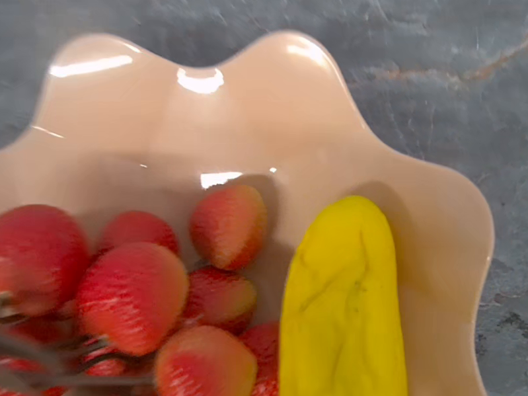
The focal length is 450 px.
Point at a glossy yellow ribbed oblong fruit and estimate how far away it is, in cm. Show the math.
Position in the image: (340, 381)
Opposite edges: (279, 383), (408, 383)
Size in pixels = 408 - 279 = 129 px
Physical size ≈ 4.4 cm
Distance = focal length · physical size / size in pixels = 450 · 4.4 / 129 = 15.3 cm
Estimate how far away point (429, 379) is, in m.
0.174
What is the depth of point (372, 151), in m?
0.192
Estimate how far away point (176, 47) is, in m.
0.273
